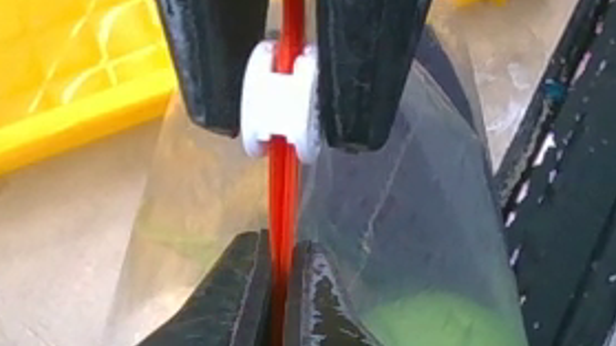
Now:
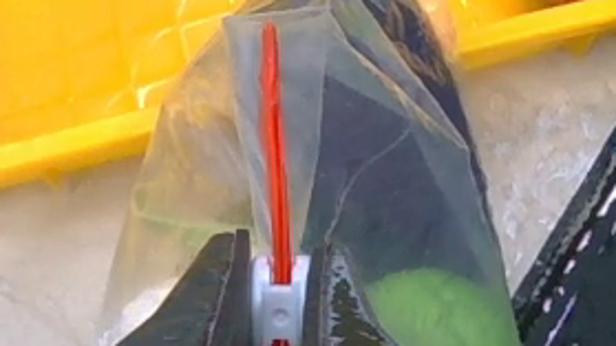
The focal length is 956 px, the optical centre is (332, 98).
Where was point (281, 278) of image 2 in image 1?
moved
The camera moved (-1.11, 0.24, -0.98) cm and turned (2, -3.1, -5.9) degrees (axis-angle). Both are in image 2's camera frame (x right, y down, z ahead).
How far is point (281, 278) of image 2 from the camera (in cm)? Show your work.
Match in image 1: it moved, so can't triangulate
Estimated depth ≈ 12.9 cm
